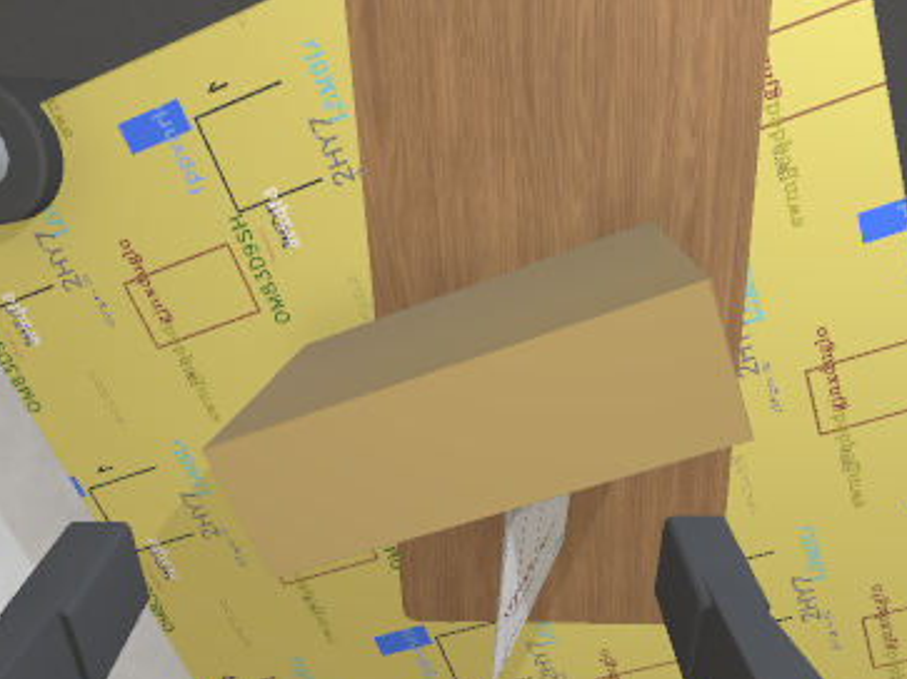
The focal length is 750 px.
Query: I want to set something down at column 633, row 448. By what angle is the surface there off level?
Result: ~0°
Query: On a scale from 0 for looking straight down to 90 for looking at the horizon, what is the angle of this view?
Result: ~18°
